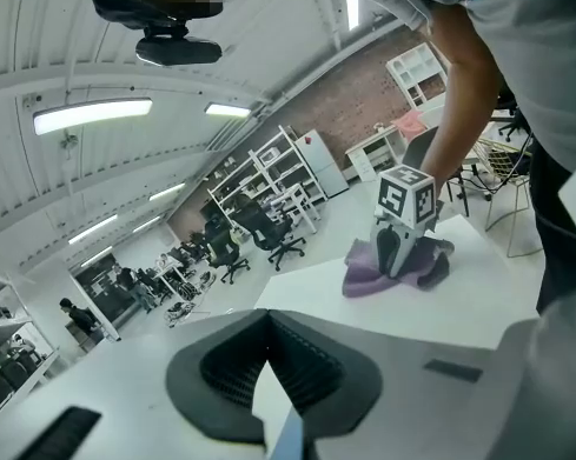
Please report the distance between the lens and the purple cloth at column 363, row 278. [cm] 36.9 centimetres
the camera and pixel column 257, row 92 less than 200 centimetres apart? No
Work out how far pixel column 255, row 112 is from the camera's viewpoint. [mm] 3552 millimetres
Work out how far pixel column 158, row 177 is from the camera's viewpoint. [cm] 363.2 centimetres
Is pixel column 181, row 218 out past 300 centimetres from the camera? Yes
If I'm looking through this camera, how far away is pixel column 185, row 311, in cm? 267.2 centimetres
